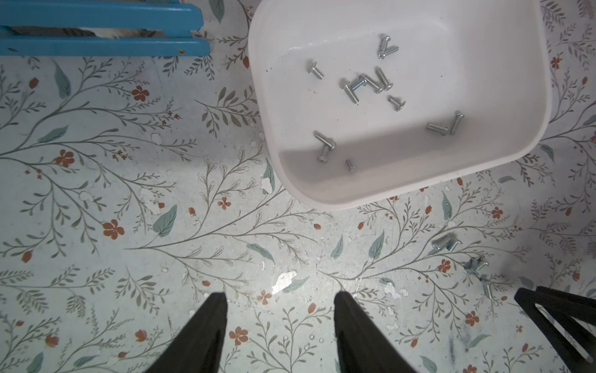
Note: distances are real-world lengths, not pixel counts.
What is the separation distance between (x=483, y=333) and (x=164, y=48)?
0.462 metres

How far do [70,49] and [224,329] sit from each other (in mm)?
250

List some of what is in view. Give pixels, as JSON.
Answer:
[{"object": "box", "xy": [322, 195]}]

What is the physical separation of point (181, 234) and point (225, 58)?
0.565 ft

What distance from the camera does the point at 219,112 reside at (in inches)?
8.38

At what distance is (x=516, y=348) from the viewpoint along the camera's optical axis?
263 millimetres

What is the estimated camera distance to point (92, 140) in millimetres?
200

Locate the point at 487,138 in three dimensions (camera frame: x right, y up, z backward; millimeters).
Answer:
(205, 44, -211)

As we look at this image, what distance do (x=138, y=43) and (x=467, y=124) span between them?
0.339 m

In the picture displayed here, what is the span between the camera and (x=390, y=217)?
0.237 m

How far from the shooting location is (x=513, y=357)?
10.35 inches

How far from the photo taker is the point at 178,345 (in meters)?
0.064

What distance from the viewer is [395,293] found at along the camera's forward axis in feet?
0.791

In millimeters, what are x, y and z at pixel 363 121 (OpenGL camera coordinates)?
(84, 65, -226)

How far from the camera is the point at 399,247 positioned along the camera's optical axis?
0.240 metres

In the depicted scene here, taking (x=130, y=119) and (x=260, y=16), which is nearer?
(x=260, y=16)

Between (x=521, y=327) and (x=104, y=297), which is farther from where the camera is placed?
(x=521, y=327)

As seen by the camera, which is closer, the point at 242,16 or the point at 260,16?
the point at 260,16
